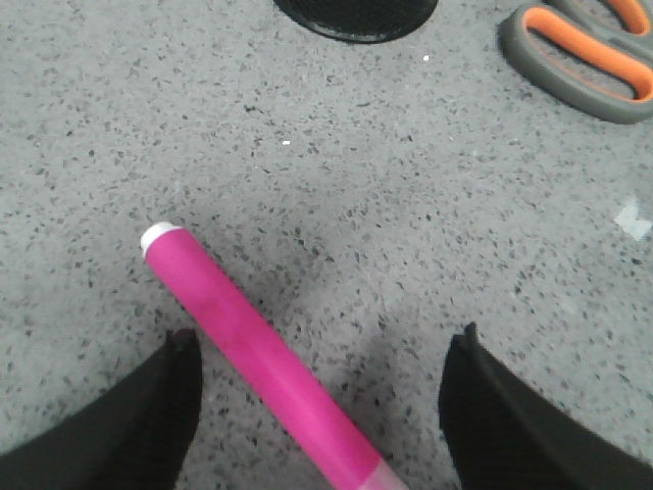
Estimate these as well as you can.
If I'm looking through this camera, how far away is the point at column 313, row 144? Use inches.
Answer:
7.5 in
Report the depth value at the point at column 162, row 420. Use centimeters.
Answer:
8.5 cm
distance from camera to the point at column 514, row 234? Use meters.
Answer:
0.186 m
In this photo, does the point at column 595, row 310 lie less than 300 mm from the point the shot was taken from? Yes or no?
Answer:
Yes
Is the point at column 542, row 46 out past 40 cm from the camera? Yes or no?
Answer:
No
